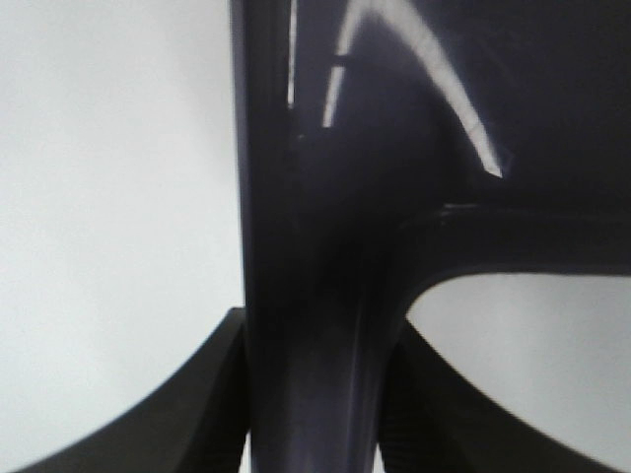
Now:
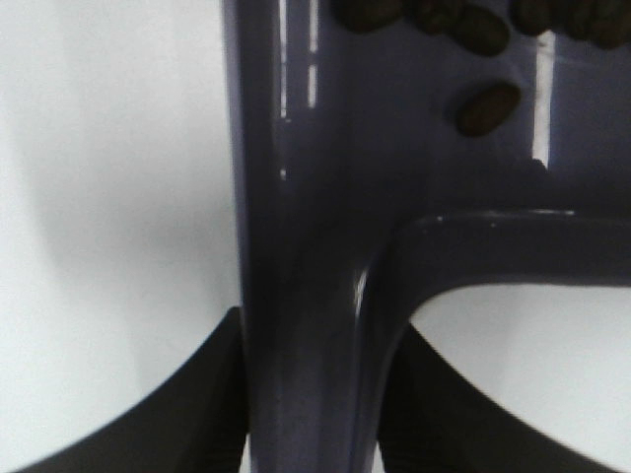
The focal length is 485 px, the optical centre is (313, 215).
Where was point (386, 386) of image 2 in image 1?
on the gripper
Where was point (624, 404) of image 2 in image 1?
out of view
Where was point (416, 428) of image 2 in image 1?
on the gripper
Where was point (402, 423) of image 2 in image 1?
on the gripper
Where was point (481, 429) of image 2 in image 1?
on the gripper
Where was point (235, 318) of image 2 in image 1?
on the gripper
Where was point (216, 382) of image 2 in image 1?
on the gripper
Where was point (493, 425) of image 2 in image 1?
on the gripper
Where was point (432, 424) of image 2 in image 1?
on the gripper
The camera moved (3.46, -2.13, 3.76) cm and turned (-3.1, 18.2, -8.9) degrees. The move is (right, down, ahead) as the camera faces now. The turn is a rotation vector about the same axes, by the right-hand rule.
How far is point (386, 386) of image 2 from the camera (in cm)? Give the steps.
Same point in image 1: it moves with the camera, so can't triangulate
Depth by eye ≈ 10.3 cm
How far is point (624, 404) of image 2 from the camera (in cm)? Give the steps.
Same point in image 1: out of view, so can't triangulate
Depth by eye ≈ 13.5 cm
